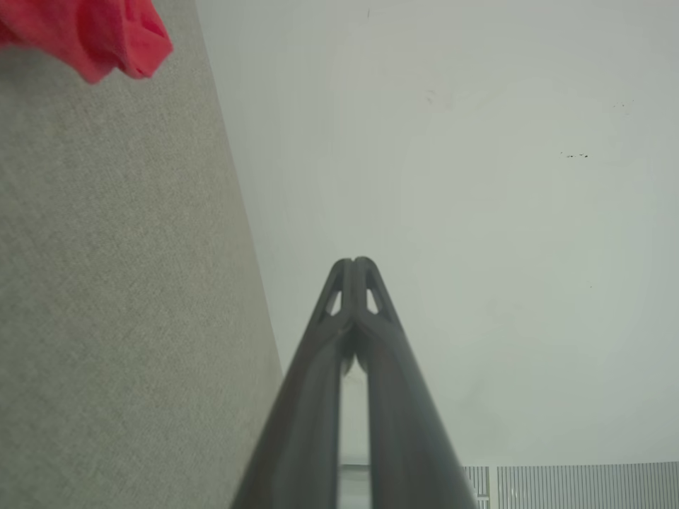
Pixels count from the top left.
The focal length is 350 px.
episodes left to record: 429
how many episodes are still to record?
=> 429 episodes
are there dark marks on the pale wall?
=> yes, a few small ones
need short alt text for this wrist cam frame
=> A grey gripper points over a plain surface beside a pale wall, with crumpled fabric at the top left.
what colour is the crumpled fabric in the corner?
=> pinkish red
Depth order question: does the garment located at column 96, row 35 come after pixel column 668, row 174 going away from the camera? Reply YES or NO.
=> NO.
